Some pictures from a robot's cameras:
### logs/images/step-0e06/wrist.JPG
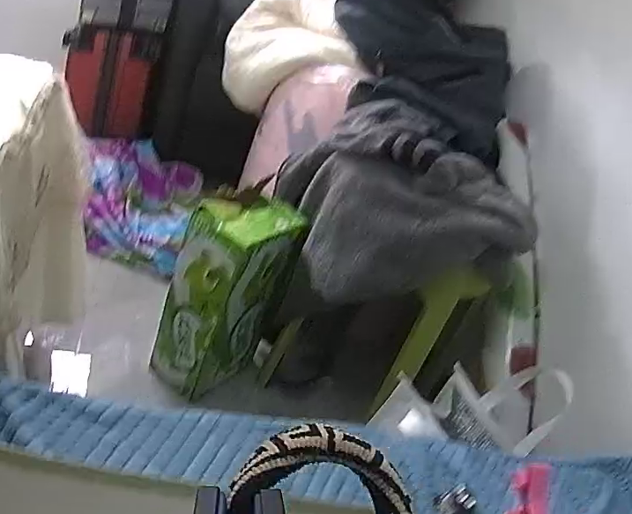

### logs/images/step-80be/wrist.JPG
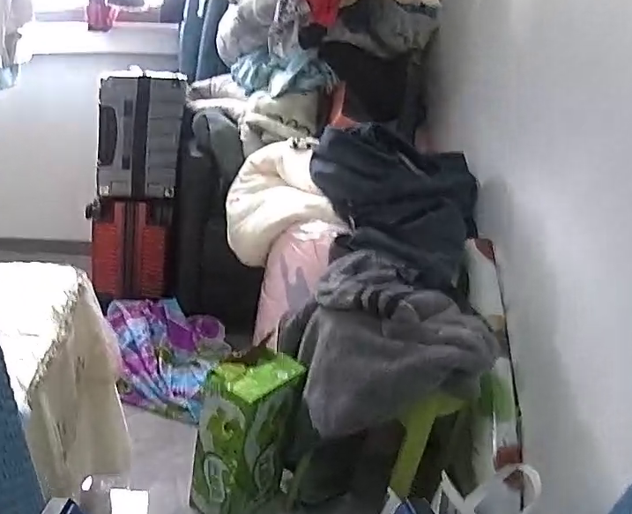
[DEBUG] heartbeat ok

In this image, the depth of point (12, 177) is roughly 2.146 m.
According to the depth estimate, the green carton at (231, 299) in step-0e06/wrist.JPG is 0.848 m from the camera.
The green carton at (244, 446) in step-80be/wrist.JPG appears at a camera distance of 0.970 m.
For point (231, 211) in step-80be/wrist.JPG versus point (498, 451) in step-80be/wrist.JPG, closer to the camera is point (498, 451) in step-80be/wrist.JPG.
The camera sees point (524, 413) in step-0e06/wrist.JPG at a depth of 0.874 m.
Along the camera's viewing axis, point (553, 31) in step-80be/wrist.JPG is 1.049 m out.
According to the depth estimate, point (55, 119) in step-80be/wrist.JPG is 2.086 m from the camera.
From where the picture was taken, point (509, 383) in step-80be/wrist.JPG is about 1.061 m away.
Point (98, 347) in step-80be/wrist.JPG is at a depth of 0.880 m.
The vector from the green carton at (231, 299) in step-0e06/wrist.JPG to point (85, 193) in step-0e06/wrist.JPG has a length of 0.280 m.
